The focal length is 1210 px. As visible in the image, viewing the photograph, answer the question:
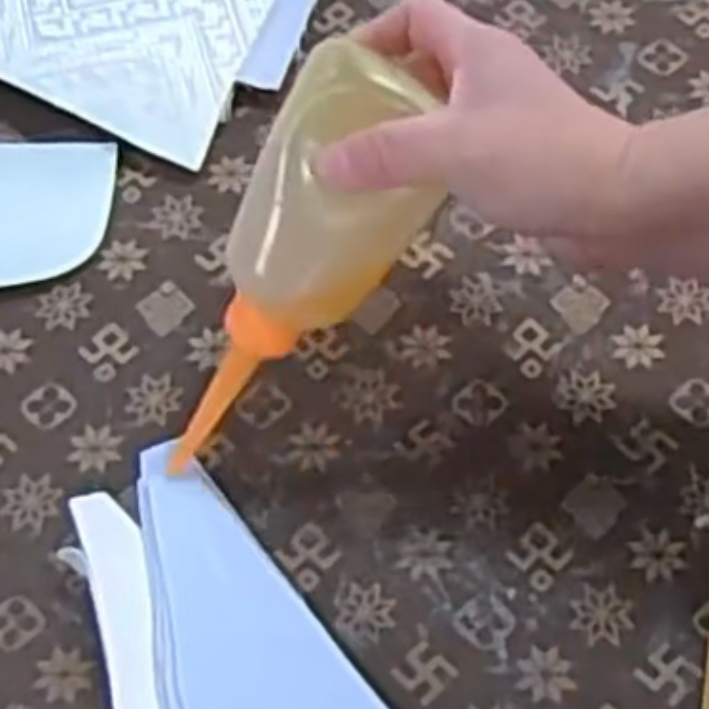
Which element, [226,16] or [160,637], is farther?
[226,16]

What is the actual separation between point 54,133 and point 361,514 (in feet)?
0.817

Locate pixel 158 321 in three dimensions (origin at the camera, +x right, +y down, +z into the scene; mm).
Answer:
(-88, -16, 558)

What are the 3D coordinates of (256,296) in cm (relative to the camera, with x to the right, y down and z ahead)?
(-3.7, -2.3, 47.0)

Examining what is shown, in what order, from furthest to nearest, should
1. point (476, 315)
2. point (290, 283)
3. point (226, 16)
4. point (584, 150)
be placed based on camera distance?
point (226, 16) > point (476, 315) > point (290, 283) > point (584, 150)

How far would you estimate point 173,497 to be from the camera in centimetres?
50.7

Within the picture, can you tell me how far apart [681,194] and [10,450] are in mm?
306

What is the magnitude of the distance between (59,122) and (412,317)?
205mm

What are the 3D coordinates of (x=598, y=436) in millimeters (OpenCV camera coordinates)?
(104, 35, 508)

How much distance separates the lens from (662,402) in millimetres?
510

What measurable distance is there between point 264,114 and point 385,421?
0.175m

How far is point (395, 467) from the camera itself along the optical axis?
513 mm

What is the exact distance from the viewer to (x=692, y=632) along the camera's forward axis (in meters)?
0.467

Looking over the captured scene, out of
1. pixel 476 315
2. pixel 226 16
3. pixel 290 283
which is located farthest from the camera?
pixel 226 16

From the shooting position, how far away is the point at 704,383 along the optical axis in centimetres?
51.1

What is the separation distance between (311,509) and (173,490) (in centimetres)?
5.7

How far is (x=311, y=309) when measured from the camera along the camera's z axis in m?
0.473

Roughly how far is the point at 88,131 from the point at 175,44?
0.062m

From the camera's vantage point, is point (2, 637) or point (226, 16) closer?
point (2, 637)

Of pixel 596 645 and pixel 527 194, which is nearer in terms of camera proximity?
pixel 527 194

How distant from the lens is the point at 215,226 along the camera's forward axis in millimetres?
577

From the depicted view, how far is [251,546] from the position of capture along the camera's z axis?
49.7cm

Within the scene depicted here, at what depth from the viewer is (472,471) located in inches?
19.99
